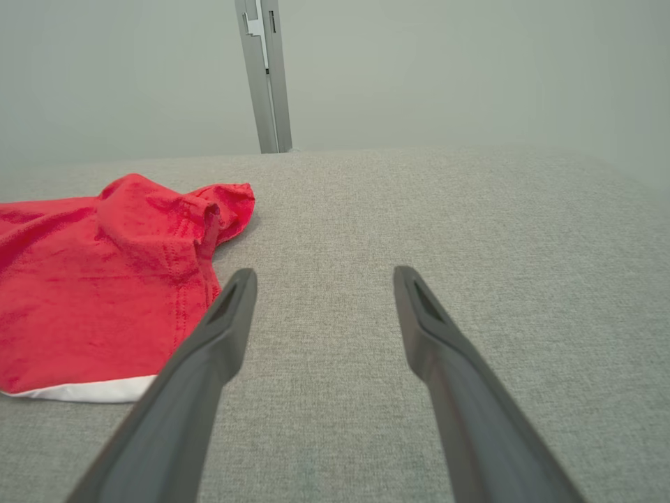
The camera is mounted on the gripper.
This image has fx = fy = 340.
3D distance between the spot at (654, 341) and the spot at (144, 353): 0.289m
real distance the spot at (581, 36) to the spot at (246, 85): 0.583m
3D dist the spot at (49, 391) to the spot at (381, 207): 0.259m
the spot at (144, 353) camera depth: 0.177m
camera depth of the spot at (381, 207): 0.303m
